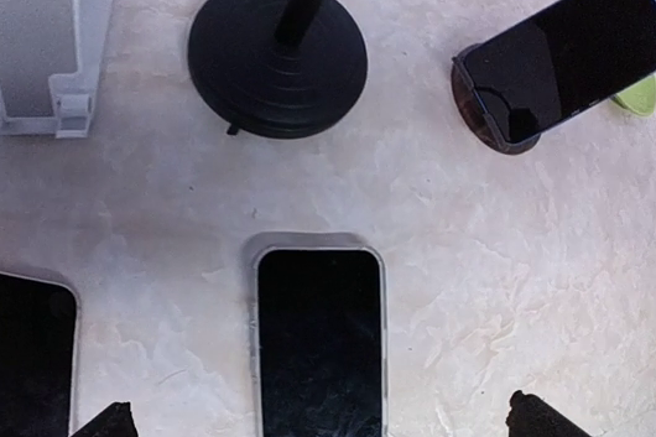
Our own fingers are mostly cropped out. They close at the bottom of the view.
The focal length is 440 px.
- Identify whether the white-grey tablet stand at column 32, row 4 is left or right of the gripper in the image.
- To grasp the white-grey tablet stand, the jaws have to slide left.
- Please find the distance between the dark phone at column 15, row 322 and the gripper's fingertips. Round it.
- Distance from the claw tips to the dark phone at column 15, row 322 is estimated at 0.17 metres.
- Please tell me how far I should go up or down in the gripper's frame to center on the white-grey tablet stand. Round it.
- Looking through the wrist camera, the vertical separation between the gripper's forward line and the white-grey tablet stand is 0.10 metres up.
- How much does the wrist need to advance for the fingertips to be even with the white-grey tablet stand? Round it.
- Ignoring sideways offset, the white-grey tablet stand is ahead of the fingertips along the gripper's axis by 0.11 metres.
